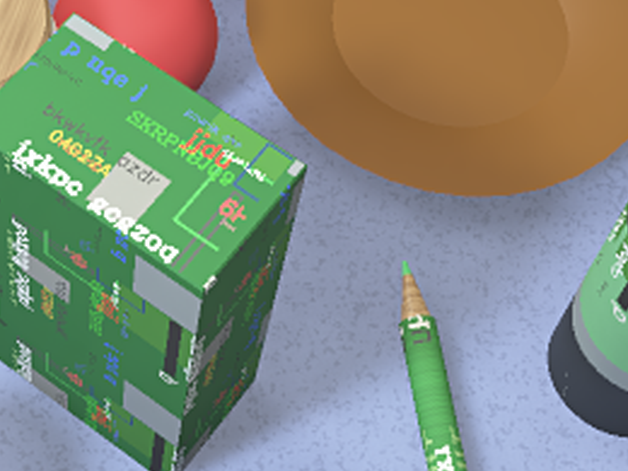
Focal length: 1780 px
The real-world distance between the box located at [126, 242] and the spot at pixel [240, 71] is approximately 24.8 cm.
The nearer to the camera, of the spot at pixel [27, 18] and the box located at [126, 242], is the box located at [126, 242].
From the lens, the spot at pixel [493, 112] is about 77.5 cm away.
